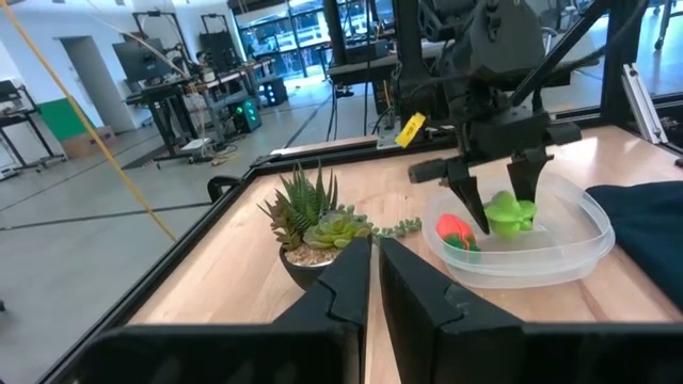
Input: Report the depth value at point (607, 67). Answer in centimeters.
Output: 59.9 cm
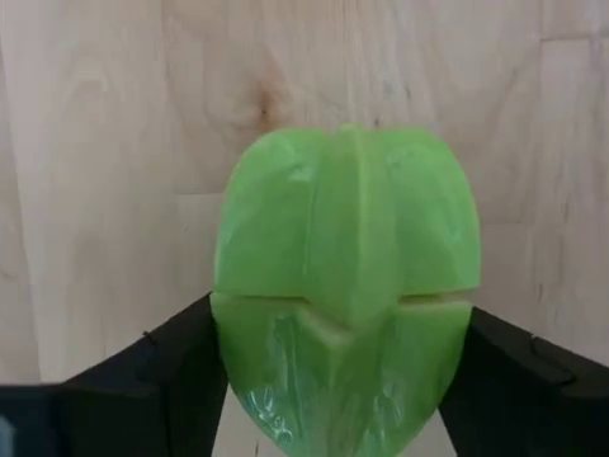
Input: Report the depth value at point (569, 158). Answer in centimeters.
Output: 10.7 cm
